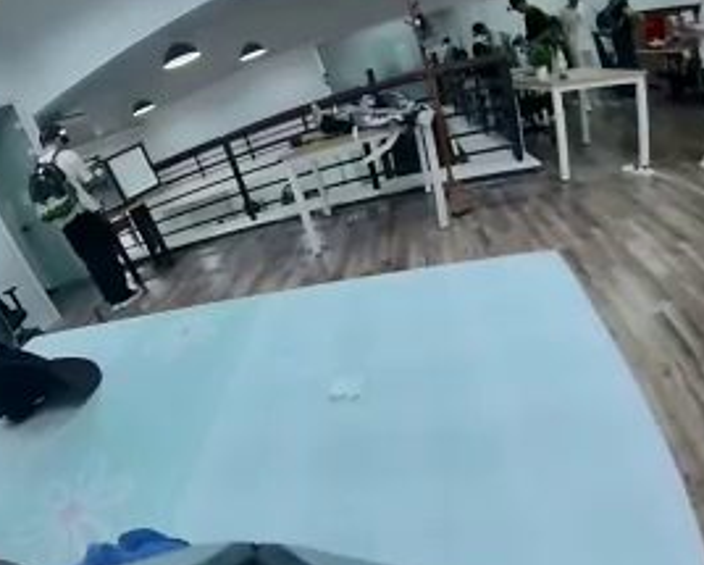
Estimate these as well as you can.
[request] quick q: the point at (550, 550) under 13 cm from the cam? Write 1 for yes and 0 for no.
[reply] 0
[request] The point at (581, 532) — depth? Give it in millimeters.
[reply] Its depth is about 224 mm.
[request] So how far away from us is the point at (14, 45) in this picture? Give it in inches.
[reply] It's roughly 113.5 in from the lens.
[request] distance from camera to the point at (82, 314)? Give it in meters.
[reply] I'd say 3.169 m.
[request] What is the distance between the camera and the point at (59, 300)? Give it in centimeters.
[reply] I'd say 371.7 cm.
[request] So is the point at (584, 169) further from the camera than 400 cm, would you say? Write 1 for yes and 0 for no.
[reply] 0
